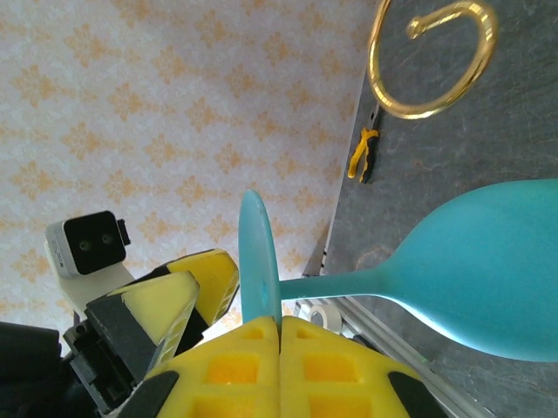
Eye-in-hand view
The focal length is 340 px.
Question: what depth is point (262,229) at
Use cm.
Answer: About 10.9 cm.

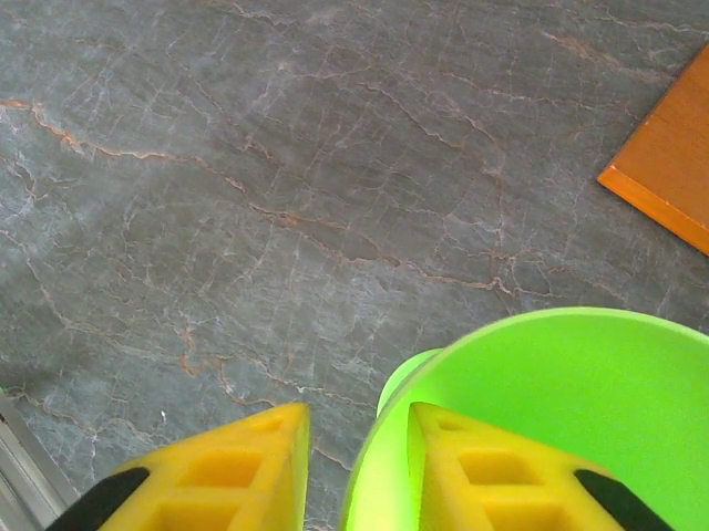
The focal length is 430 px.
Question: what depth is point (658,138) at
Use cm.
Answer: About 23.4 cm.

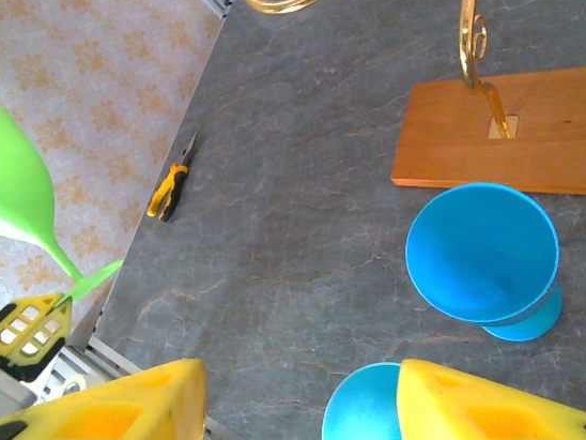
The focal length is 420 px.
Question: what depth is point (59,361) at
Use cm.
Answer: About 72.1 cm.

